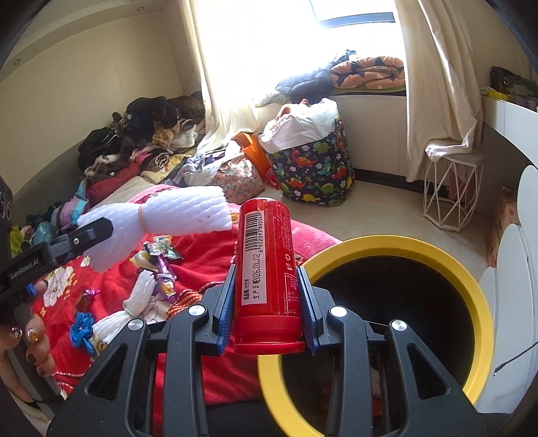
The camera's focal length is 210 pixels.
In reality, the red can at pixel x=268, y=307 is 30 millimetres wide.
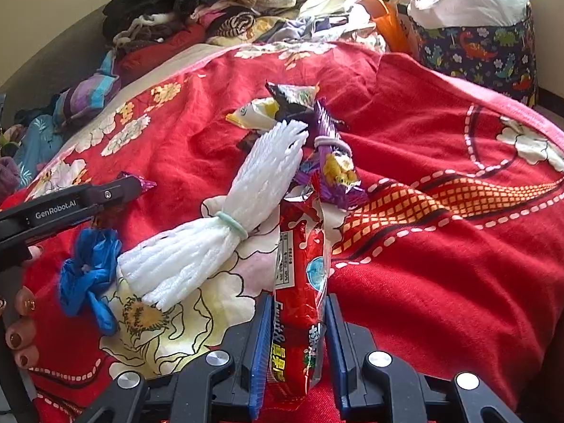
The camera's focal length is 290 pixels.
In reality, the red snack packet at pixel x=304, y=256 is 20 millimetres wide.
